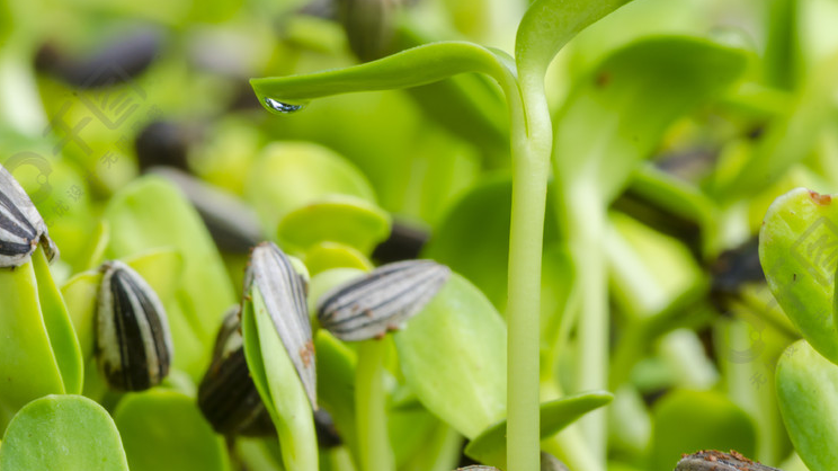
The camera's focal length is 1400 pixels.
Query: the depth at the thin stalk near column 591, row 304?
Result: It's about 12.3cm away.
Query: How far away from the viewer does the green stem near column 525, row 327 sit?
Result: About 9.1cm from the camera.
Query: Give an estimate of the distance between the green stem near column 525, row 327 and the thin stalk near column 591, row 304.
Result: approx 3.4cm
